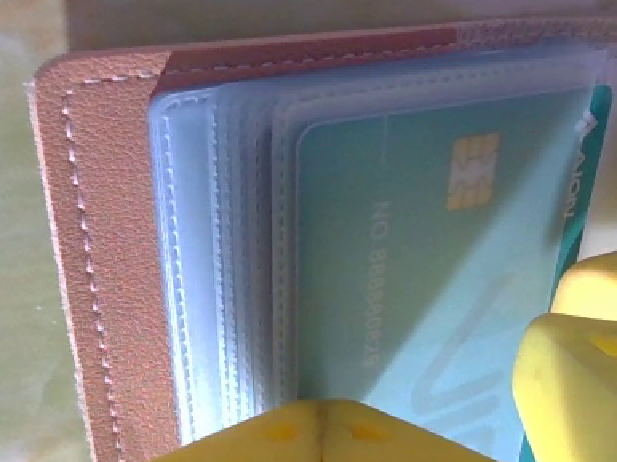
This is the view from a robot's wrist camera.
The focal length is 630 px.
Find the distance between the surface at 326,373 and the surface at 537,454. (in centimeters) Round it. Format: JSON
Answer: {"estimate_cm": 3}
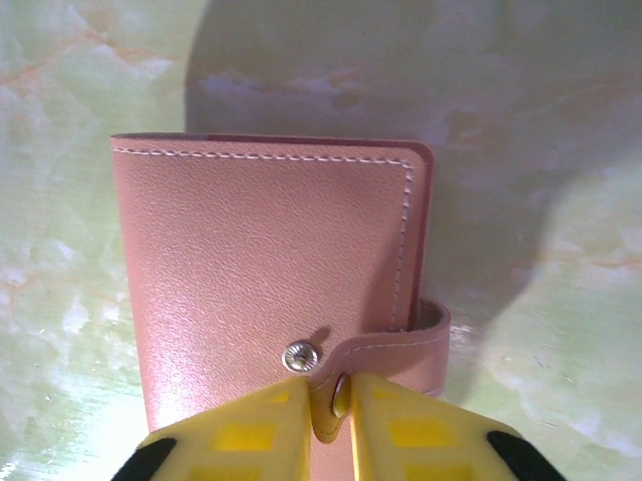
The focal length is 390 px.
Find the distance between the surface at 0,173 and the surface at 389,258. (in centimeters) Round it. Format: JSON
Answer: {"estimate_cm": 12}
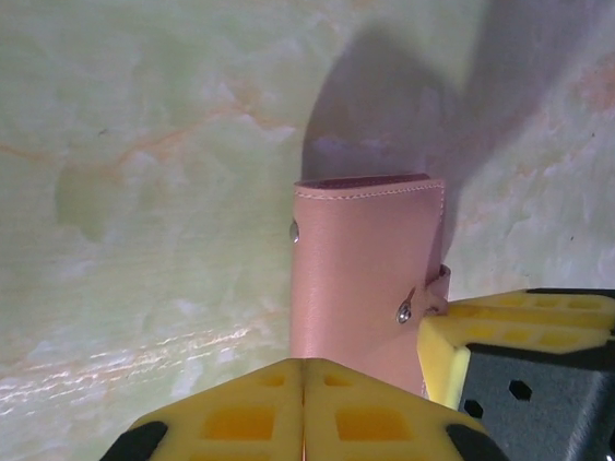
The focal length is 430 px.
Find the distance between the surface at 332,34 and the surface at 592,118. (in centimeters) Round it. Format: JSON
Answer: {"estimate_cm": 23}
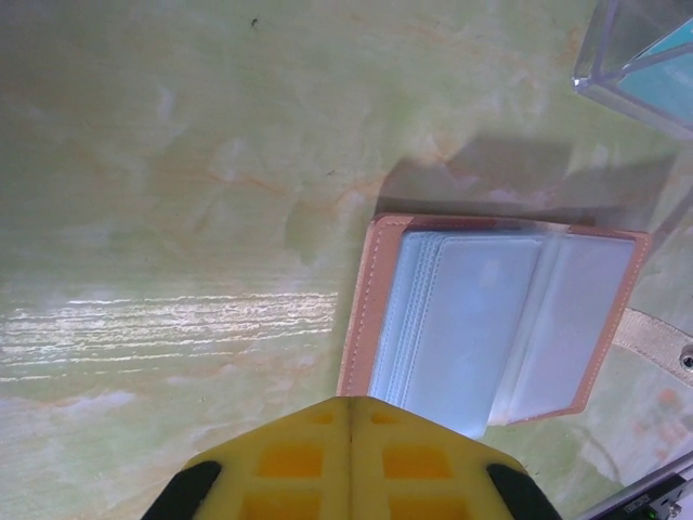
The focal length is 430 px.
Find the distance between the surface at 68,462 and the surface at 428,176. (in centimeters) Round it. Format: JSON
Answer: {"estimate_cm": 14}
